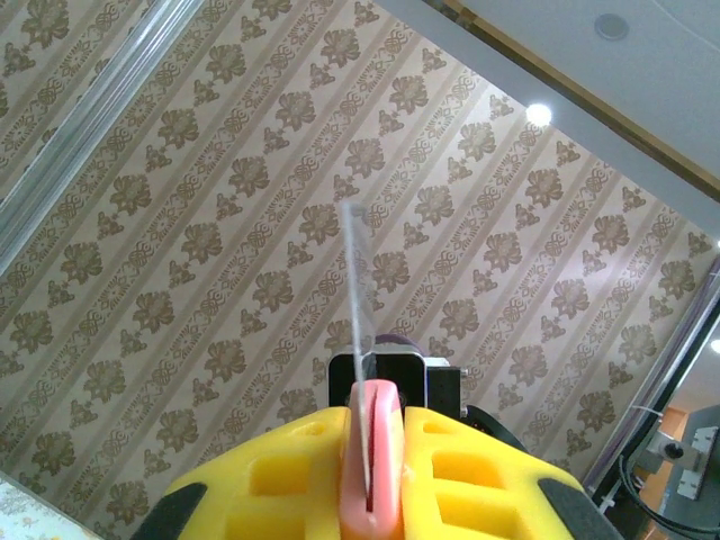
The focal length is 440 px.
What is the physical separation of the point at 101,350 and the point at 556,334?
2.472 ft

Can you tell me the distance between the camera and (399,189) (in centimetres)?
74.1

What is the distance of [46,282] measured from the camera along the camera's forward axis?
70.3cm

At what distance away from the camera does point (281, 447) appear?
0.074m

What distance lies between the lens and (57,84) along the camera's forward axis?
638 millimetres

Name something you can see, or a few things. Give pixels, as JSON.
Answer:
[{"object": "pink handle", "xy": [374, 450]}, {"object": "thin blade", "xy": [358, 293]}]

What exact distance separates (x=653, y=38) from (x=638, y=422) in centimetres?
222.8

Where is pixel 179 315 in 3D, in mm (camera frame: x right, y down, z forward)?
(-300, 73, 710)

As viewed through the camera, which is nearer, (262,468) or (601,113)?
(262,468)

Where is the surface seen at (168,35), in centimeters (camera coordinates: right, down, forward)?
(-32.4, -39.0, 71.9)

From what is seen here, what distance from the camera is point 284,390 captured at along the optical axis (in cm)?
71.3

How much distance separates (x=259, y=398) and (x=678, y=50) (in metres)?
2.550

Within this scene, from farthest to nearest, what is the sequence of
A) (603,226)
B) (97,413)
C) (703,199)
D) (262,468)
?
1. (703,199)
2. (603,226)
3. (97,413)
4. (262,468)

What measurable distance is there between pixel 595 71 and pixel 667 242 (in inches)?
84.15

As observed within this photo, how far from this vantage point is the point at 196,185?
72.3cm

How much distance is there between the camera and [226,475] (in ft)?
0.218

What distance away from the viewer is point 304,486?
71 mm

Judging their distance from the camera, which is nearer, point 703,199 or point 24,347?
point 24,347
